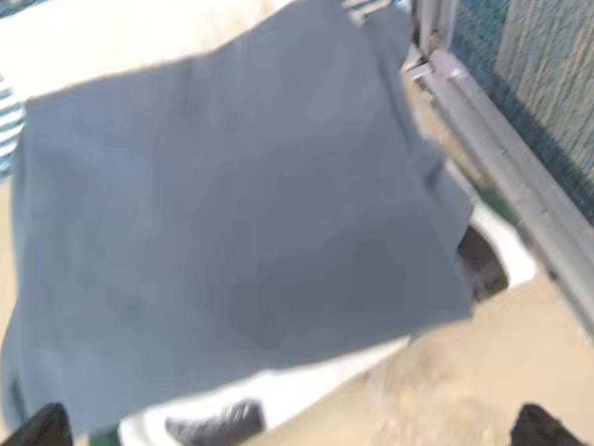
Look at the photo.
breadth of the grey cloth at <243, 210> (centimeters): 21.9
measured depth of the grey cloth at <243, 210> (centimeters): 23.4
